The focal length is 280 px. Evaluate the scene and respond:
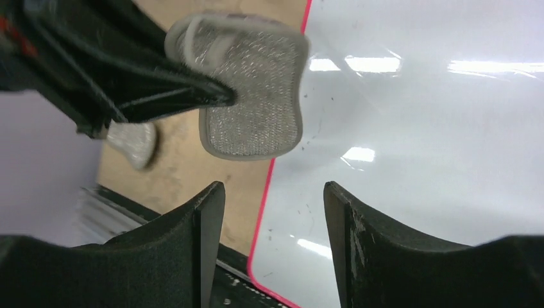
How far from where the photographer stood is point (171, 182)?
45.3cm

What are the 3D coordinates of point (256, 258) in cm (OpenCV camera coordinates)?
(-2.7, 13.0, 35.8)

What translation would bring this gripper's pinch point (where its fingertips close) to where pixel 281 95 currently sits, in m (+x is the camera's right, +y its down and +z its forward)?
(0.005, -0.073, 0.063)

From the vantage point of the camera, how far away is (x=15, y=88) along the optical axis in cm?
16.3

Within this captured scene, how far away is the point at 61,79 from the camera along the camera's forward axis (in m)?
0.15

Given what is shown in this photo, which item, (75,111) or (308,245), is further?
(308,245)

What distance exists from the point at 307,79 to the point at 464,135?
176 millimetres

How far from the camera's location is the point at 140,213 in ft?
1.61

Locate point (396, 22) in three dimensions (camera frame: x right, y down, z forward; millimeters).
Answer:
(125, -142, 289)

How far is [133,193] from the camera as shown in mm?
505

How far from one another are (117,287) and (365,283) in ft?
0.21

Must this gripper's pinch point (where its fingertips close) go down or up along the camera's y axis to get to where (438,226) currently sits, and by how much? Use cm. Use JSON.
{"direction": "down", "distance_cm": 3.8}

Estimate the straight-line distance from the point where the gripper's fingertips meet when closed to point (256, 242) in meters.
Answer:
0.23

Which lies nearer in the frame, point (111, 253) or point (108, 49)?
point (111, 253)

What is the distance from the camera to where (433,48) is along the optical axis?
0.885 ft

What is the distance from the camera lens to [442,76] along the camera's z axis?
264 mm

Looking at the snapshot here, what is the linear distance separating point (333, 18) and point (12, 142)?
56.7 cm

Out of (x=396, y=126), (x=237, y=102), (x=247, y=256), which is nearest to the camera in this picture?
(x=237, y=102)

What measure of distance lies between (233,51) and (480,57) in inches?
8.92

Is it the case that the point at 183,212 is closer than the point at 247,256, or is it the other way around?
the point at 183,212

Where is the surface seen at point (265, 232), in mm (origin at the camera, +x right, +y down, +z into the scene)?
(-14, 94, 353)

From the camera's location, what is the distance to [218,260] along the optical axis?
1.285ft

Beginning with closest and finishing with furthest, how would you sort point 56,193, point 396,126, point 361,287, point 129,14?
point 361,287 → point 129,14 → point 396,126 → point 56,193

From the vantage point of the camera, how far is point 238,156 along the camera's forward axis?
246 mm

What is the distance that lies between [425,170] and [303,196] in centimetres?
13.2

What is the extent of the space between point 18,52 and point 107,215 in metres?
0.49

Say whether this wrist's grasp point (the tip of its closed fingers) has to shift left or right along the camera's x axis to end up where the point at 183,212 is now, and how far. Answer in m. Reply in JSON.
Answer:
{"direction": "left", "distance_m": 0.031}
